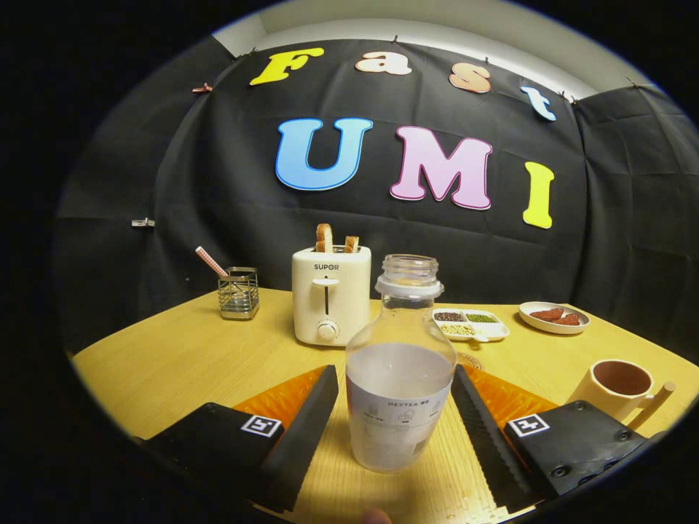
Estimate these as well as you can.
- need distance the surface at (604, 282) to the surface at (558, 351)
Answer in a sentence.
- The actual distance between the surface at (604, 282) and the surface at (558, 351) is close to 0.76 m.
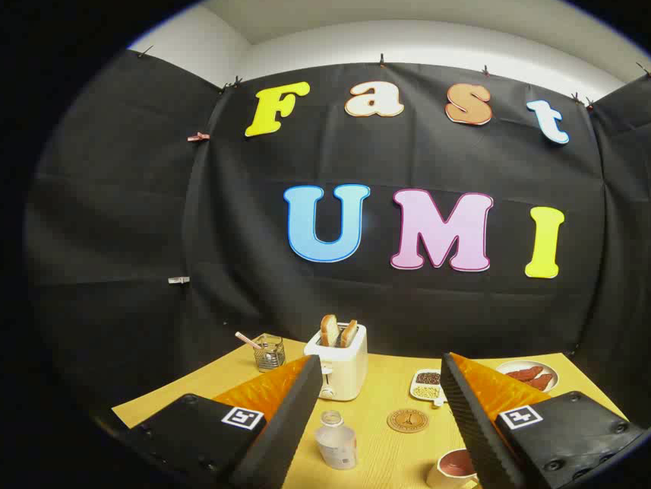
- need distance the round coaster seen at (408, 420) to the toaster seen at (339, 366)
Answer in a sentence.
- The actual distance between the round coaster seen at (408, 420) and the toaster seen at (339, 366) is close to 0.19 m.
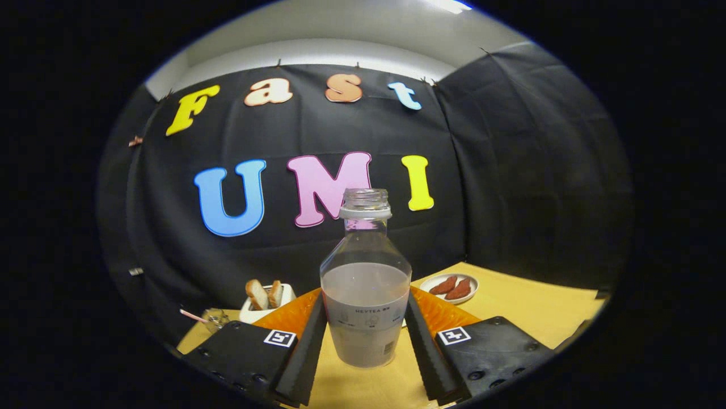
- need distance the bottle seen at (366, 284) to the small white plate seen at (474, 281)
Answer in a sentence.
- The actual distance between the bottle seen at (366, 284) and the small white plate seen at (474, 281) is close to 0.58 m.
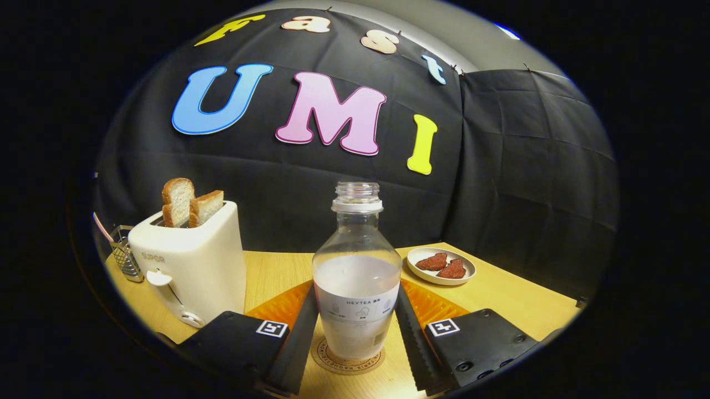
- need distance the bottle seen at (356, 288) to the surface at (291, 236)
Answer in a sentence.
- The actual distance between the bottle seen at (356, 288) and the surface at (291, 236) is close to 0.45 m.
